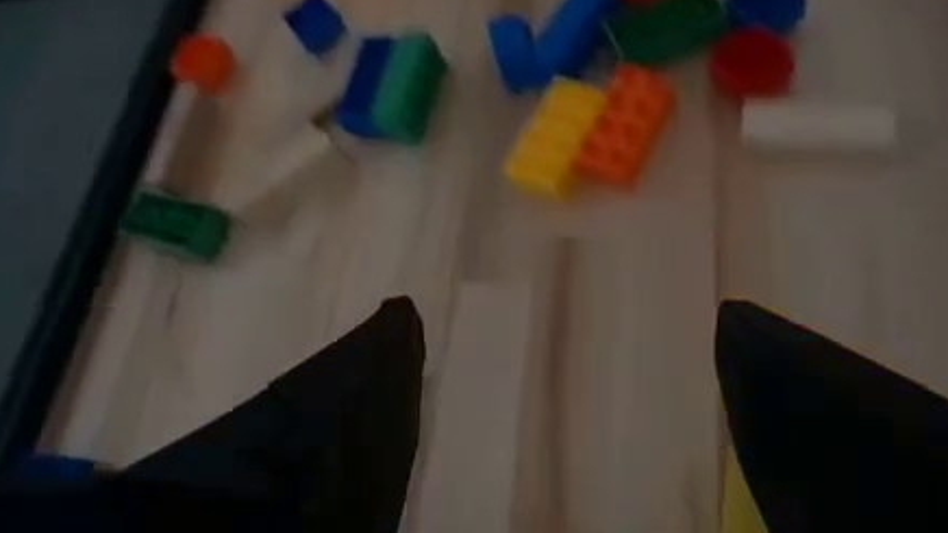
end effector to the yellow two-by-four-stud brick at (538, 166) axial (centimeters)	27.0
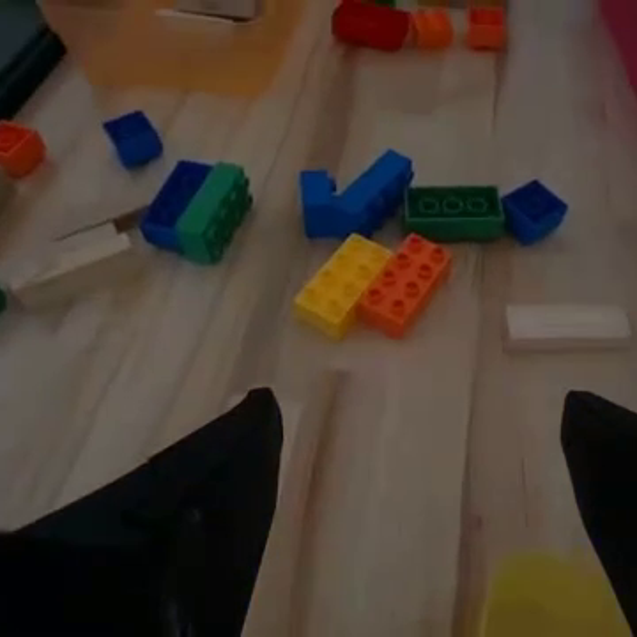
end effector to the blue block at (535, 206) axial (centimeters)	29.0
